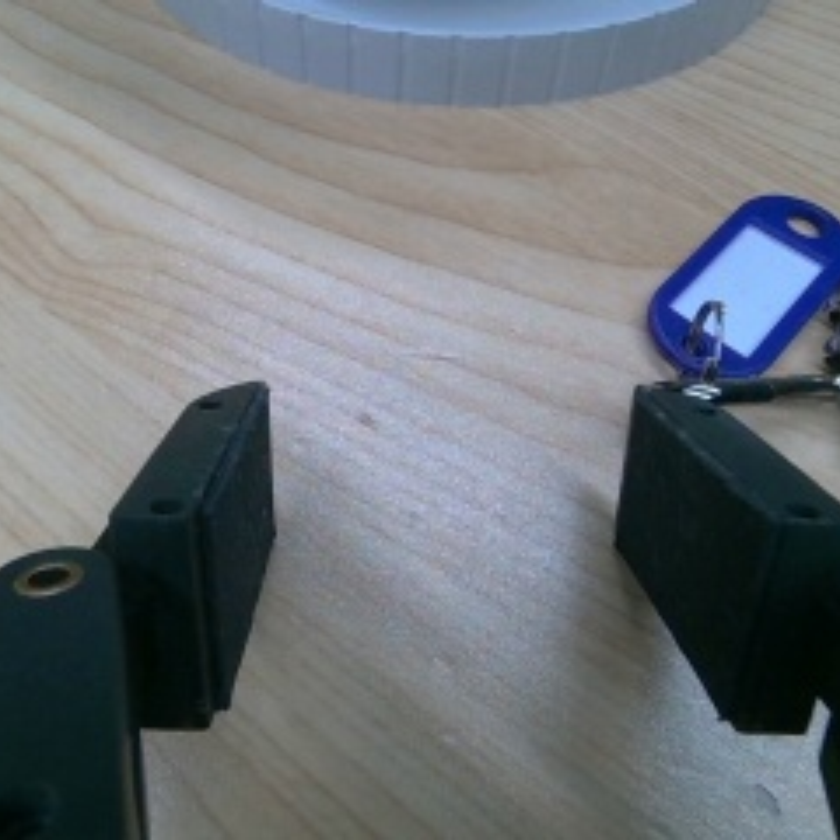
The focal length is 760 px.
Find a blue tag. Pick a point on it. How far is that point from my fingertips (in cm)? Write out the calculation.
Where the fingertips would meet: at (447, 463), depth ≈ 11.2 cm
Blue tag: at (750, 278), depth ≈ 12.8 cm
Forward = object depth - fingertip depth = 12.8 - 11.2 = 1.6 cm
Right of the fingertips ≈ 5.3 cm
Down from the fingertips ≈ -3.0 cm
Distance = √(forward² + right² + down²) = √(1.6² + 5.3² + (-3.0)²) = 6.3 cm
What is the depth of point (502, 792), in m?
0.092
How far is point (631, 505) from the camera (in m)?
0.098
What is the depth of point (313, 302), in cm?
12.9
